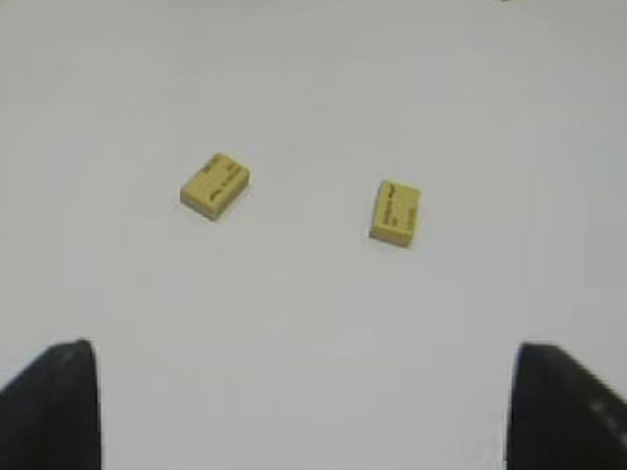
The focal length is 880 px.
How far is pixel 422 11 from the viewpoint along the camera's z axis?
560 mm

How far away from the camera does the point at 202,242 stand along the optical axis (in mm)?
427

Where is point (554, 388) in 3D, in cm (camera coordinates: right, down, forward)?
(2.8, 1.7, 10.5)

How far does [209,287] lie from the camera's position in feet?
1.358

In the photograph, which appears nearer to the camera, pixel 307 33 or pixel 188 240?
pixel 188 240

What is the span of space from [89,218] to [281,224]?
9.4 cm

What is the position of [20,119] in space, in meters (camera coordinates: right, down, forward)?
(-0.151, -0.059, 0.450)

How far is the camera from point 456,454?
39.0 centimetres

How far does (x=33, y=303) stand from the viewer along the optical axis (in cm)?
39.2

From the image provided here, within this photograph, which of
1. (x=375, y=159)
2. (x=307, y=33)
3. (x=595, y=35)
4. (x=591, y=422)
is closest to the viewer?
(x=591, y=422)

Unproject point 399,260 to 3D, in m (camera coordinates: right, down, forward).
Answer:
(0.042, 0.012, 0.443)

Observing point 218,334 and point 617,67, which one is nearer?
point 218,334

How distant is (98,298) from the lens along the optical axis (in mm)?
400

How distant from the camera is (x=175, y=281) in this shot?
0.411 meters

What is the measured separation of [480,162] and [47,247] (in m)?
0.235

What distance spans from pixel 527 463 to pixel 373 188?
35.8 cm

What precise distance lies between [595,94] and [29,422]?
0.502m

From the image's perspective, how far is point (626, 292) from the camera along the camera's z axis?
459 mm

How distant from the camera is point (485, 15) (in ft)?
1.868

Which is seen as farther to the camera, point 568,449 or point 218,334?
point 218,334

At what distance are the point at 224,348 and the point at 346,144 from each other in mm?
142

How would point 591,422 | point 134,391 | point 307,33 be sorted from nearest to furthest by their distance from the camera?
1. point 591,422
2. point 134,391
3. point 307,33

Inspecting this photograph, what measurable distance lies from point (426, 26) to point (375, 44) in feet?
0.135
